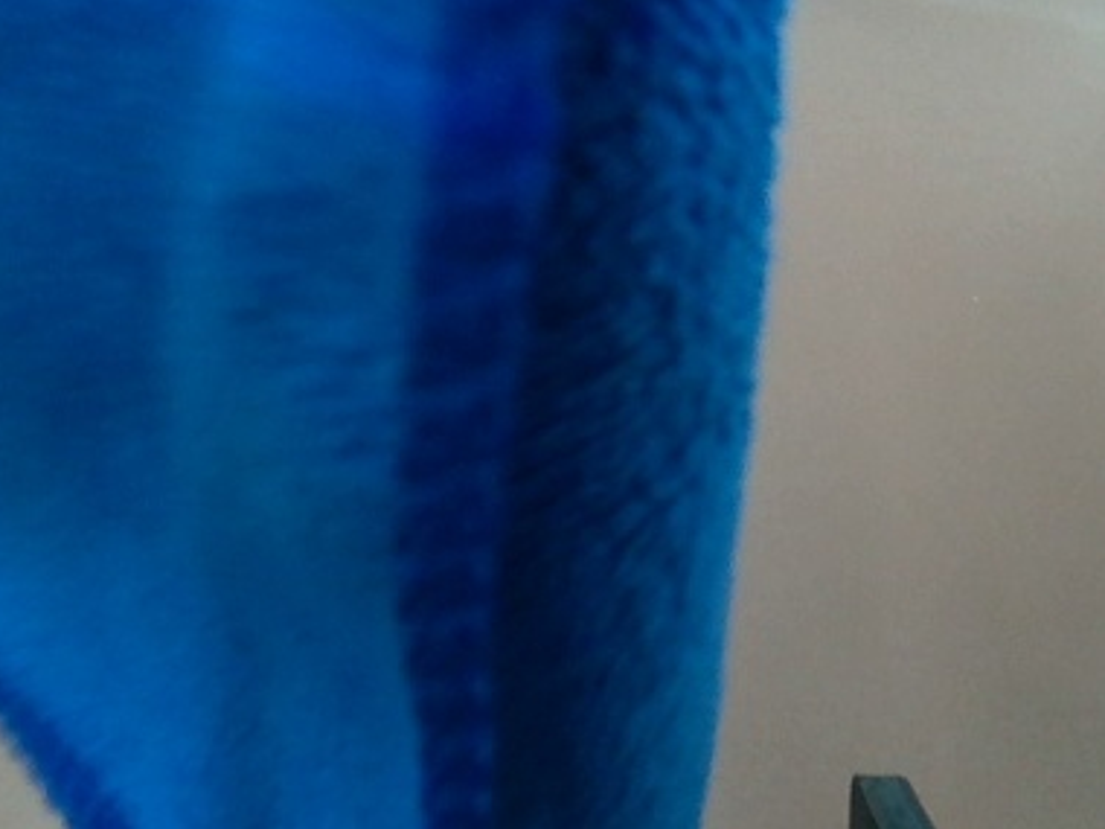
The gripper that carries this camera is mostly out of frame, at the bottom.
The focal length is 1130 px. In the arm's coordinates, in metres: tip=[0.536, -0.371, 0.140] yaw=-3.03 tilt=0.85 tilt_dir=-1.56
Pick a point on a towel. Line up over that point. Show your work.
Towel: at (239, 251)
Going straight down, the gripper lands at: (522, 805)
Offset right in the picture ≈ -0.040 m
Offset up in the picture ≈ 0.038 m
Picture right, in the arm's axes = (cos(yaw), sin(yaw)) = (cos(-3.03), sin(-3.03)) = (-0.994, -0.111)
Picture up, in the arm's axes = (-sin(yaw), cos(yaw)) = (0.111, -0.994)
Move = offset right * picture right + offset up * picture up = -0.040 * (-0.994, -0.111) + 0.038 * (0.111, -0.994) = (0.044, -0.033) m
Goal = tip + move = (0.536, -0.371) + (0.044, -0.033) = (0.580, -0.404) m
Length of the move = sqrt(0.044^2 + (-0.033)^2) = 0.055 m
Lined up before the move (within 0.02 m)? 0.055 >= 0.02, so no
